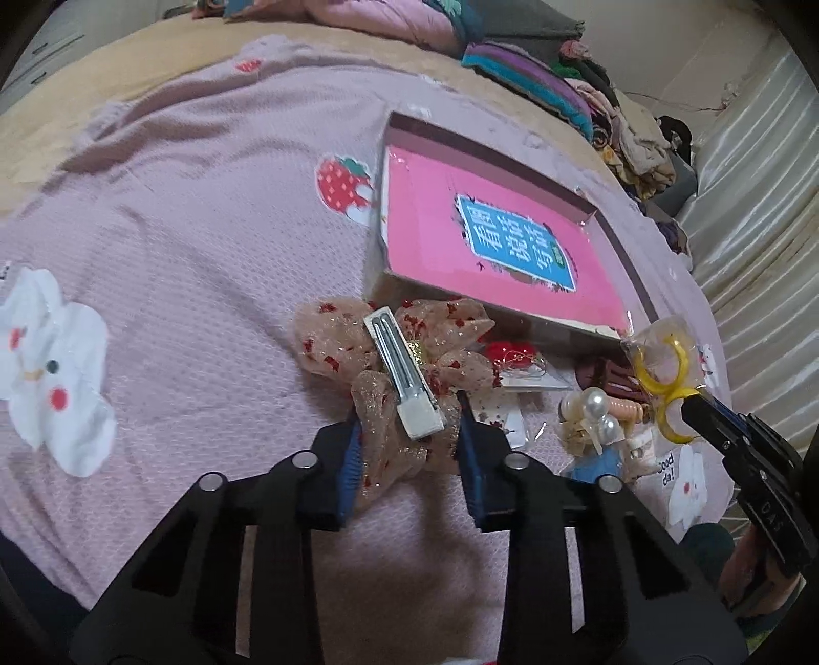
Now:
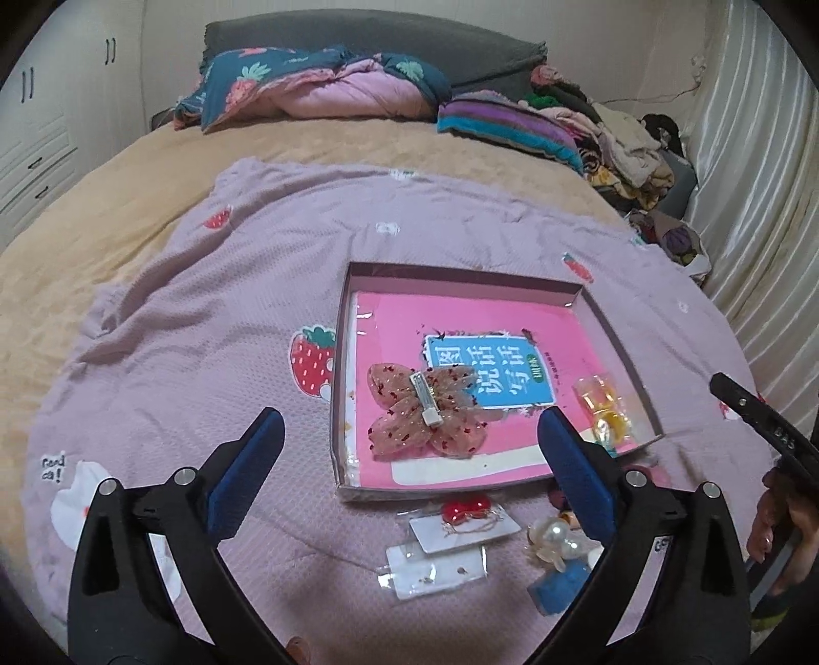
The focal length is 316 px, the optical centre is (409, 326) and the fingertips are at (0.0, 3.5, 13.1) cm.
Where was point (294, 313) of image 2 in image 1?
[324, 142]
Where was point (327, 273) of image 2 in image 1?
[360, 123]
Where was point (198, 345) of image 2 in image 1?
[207, 155]
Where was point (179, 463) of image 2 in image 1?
[157, 260]
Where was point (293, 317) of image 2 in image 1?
[323, 144]
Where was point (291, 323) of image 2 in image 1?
[321, 146]
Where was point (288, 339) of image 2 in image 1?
[318, 158]
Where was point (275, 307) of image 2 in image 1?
[304, 133]
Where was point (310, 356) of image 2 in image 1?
[340, 177]
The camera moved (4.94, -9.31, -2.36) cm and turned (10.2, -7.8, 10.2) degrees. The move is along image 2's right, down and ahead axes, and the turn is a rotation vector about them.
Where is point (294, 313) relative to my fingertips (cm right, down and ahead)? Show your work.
In image 1: (324, 142)
Lens distortion: too large to triangulate
Estimated depth ≈ 29.6 cm
Right of the camera ≈ -11.3 cm
Down from the camera ≈ -1.2 cm
Offset = (right, down, depth) - fingertips = (-11.3, -1.2, 29.6) - (0.0, 3.5, 13.1) = (-11.3, -4.7, 16.5) cm
If I closed now, would that point be between the fingertips? no
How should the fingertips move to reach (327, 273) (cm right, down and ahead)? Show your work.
In image 1: (360, 123)
Lens distortion: too large to triangulate
Estimated depth ≈ 34.4 cm
Right of the camera ≈ -9.3 cm
Down from the camera ≈ -5.9 cm
Offset = (right, down, depth) - fingertips = (-9.3, -5.9, 34.4) - (0.0, 3.5, 13.1) = (-9.3, -9.4, 21.3) cm
If I closed now, would that point be between the fingertips? no
